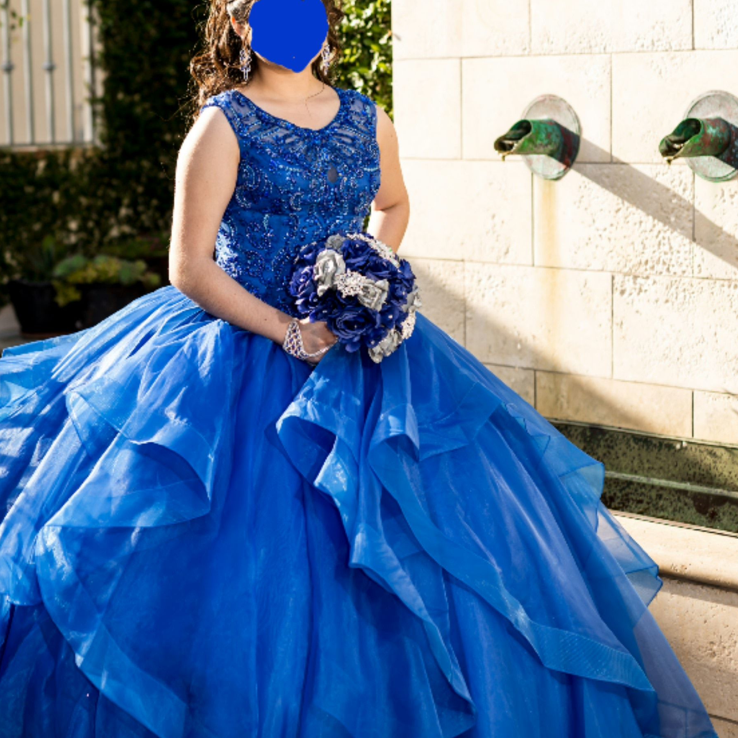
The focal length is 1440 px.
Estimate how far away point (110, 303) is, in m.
8.008
